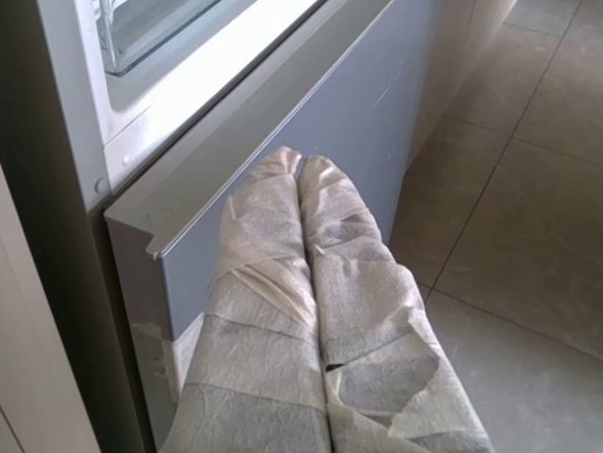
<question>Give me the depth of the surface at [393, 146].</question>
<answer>around 37.7 inches</answer>
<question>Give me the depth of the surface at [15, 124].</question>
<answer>around 15.6 inches</answer>
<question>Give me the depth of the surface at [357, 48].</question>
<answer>around 25.6 inches</answer>
